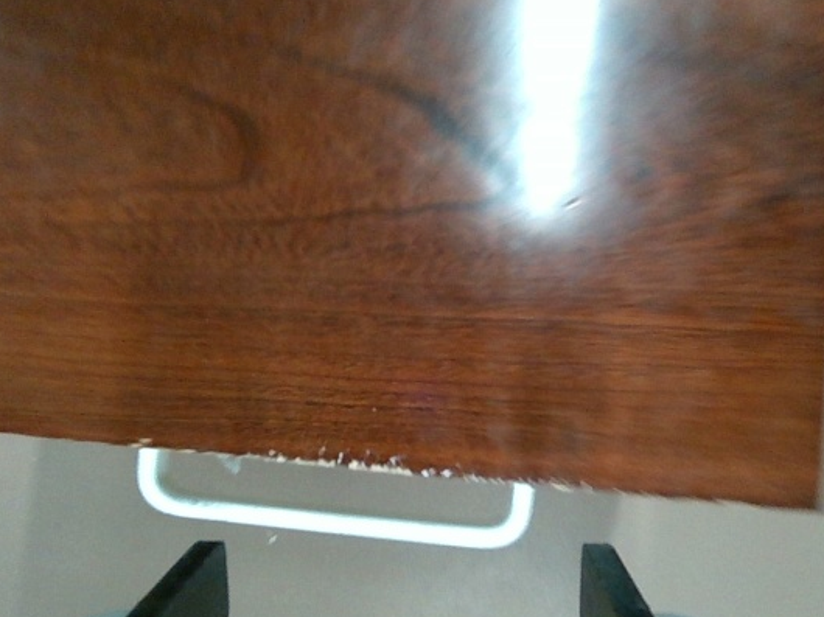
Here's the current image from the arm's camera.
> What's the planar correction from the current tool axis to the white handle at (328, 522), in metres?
0.065 metres to the left, 0.074 metres down
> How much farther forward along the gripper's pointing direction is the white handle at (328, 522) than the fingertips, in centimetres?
approx. 22.6 centimetres
